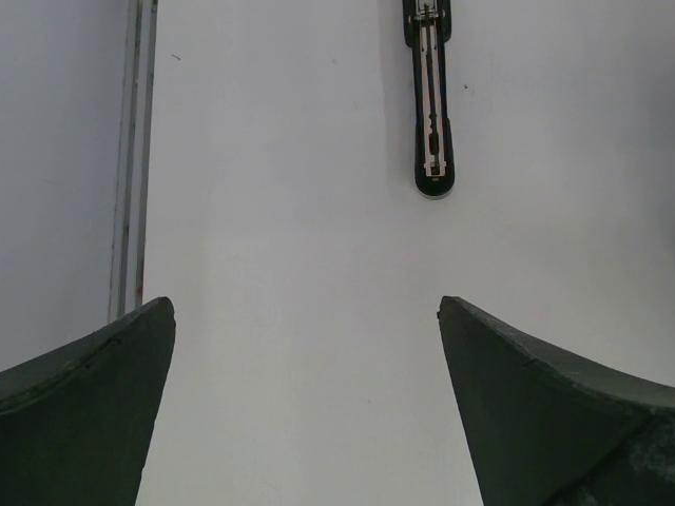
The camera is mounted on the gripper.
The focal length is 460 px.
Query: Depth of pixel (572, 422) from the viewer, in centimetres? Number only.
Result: 7.7
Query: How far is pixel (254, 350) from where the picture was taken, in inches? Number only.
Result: 13.8
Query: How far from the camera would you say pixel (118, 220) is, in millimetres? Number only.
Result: 428
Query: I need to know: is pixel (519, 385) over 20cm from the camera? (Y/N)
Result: N
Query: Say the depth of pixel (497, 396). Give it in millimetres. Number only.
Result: 107
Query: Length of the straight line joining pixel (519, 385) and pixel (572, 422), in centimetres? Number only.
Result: 1.9
